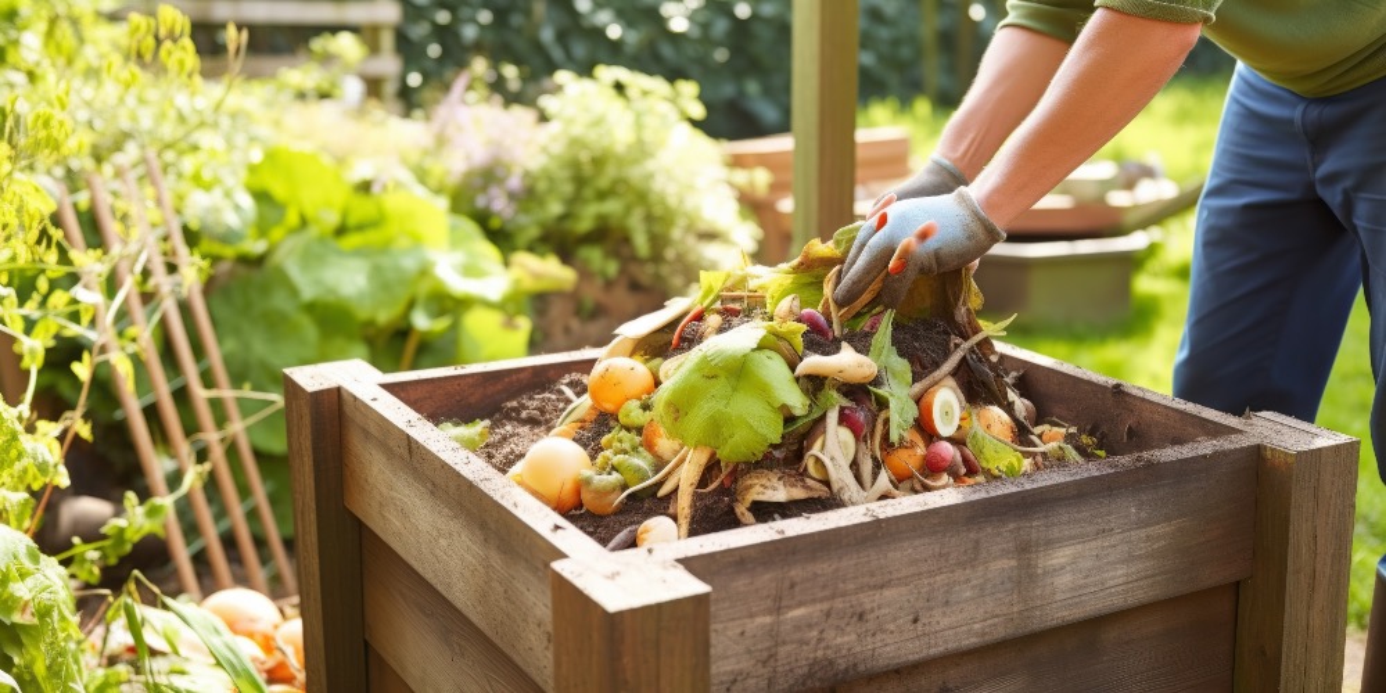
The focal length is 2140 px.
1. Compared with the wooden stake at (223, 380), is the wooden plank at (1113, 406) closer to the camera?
Yep
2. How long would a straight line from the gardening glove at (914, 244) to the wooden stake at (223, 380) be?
1.65 m
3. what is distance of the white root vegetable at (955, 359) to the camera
2.08 m
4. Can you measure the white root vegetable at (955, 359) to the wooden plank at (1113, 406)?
0.20 m
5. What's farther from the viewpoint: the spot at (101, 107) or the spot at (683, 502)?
The spot at (101, 107)
